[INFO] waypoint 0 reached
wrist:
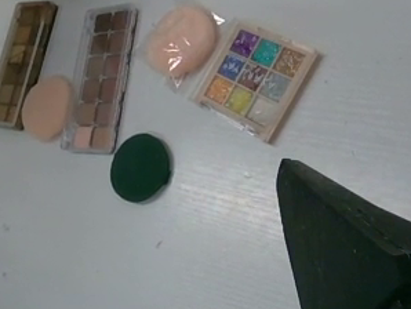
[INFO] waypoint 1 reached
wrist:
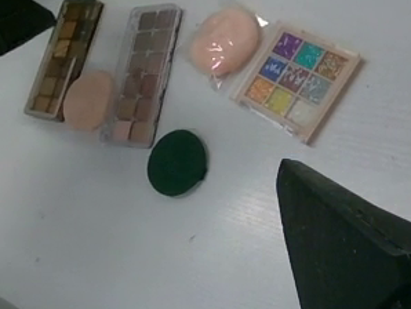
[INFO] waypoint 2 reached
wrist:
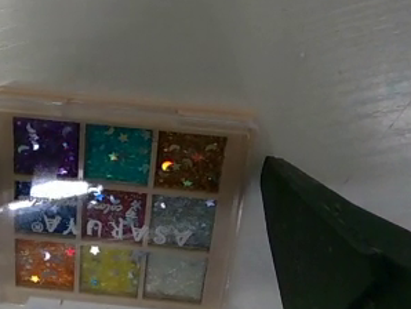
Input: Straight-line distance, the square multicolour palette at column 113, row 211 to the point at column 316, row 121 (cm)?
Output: 6.0 centimeters
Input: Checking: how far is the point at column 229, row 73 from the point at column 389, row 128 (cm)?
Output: 4.5 centimeters
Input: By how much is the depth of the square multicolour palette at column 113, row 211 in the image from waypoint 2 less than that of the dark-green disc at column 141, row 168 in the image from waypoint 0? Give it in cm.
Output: 25.7 centimeters
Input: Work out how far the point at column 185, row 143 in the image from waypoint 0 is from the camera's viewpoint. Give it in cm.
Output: 40.2 centimeters
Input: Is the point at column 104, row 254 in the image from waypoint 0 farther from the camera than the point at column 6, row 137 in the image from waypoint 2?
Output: yep
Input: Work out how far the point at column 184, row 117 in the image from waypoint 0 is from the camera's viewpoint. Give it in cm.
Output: 40.8 centimeters
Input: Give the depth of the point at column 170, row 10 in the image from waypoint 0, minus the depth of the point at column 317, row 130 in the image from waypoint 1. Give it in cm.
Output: 6.0 centimeters
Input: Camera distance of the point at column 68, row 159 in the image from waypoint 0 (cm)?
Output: 45.6 centimeters
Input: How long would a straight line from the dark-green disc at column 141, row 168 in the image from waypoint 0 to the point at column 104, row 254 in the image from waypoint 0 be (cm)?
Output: 7.2 centimeters
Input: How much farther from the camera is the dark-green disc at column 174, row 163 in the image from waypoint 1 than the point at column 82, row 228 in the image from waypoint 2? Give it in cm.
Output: 26.7 centimeters
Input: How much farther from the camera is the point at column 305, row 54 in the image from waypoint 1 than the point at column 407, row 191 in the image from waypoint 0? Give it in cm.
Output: 6.6 centimeters
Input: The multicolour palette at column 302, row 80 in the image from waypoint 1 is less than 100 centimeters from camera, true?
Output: yep
